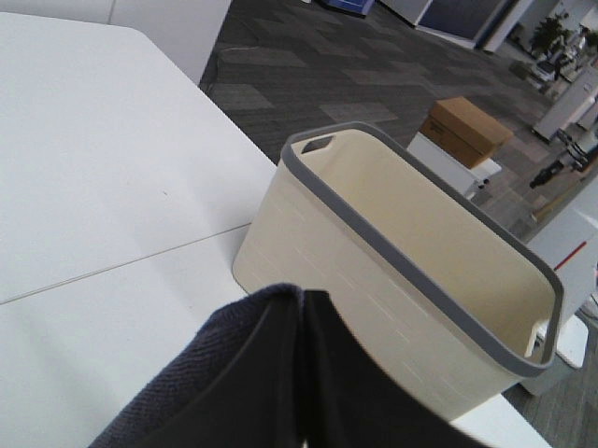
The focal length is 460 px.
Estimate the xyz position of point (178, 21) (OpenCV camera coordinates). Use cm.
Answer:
(-32.0, -49.2, 125.6)

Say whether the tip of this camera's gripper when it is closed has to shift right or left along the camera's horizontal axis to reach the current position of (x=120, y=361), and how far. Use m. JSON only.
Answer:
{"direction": "left", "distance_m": 0.179}

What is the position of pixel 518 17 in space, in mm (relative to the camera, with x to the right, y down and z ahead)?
(3224, -2726, 6798)

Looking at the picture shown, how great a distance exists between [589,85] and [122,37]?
19.084ft

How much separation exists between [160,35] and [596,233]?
1708mm

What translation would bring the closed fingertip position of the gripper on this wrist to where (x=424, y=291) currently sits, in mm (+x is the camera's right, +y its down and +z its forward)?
(127, 56, 341)

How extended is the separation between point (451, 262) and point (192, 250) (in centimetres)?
37.3

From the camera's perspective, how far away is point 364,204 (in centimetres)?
73.5

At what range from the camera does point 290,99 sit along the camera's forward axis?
3.179 meters

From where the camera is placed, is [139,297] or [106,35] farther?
[106,35]

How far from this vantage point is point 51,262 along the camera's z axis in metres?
0.515

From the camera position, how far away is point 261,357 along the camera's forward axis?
84 millimetres

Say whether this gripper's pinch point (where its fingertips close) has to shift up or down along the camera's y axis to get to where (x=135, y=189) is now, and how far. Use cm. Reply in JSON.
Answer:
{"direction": "up", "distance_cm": 5.2}

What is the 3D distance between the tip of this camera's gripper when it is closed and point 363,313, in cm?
41.1

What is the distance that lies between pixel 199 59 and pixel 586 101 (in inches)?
214.33

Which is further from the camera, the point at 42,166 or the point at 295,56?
the point at 295,56

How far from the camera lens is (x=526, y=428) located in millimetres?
708

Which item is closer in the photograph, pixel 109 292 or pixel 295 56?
pixel 109 292

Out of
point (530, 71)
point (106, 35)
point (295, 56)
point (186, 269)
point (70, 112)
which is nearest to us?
point (186, 269)

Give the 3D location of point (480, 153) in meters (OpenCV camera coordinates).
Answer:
(0.751, -0.206, 1.898)

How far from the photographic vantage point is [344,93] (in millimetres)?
3738

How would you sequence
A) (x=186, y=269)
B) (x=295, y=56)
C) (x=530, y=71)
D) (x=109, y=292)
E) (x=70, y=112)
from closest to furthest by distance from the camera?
(x=109, y=292) → (x=186, y=269) → (x=70, y=112) → (x=295, y=56) → (x=530, y=71)

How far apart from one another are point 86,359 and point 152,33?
978 mm

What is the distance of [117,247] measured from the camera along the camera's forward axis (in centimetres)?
57.5

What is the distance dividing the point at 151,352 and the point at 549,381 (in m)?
1.926

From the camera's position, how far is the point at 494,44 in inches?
278.21

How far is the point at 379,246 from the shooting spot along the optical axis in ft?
1.561
